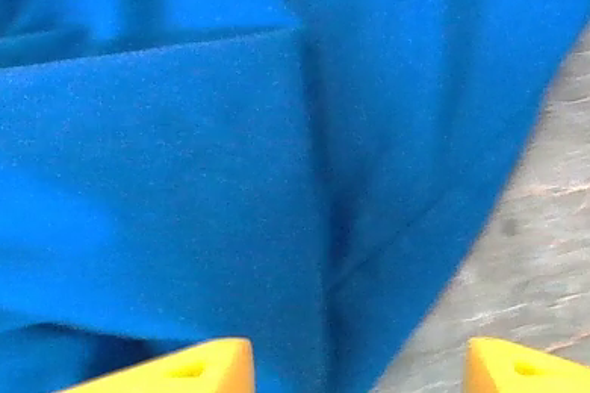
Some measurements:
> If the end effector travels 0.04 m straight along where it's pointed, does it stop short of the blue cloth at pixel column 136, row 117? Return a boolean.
True
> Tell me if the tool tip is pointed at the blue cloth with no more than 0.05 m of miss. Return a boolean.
False
